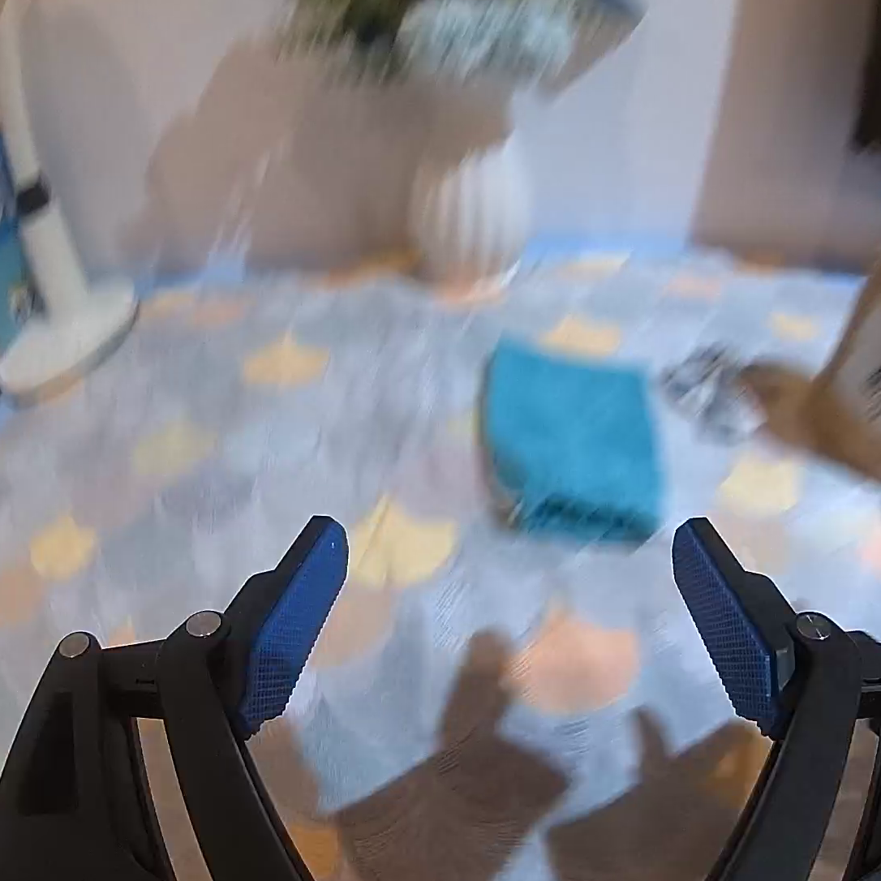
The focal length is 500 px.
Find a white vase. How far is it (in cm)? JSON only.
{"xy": [472, 212], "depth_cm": 32.1}
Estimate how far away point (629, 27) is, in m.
0.33
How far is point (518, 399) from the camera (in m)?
0.27
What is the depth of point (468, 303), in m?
0.36
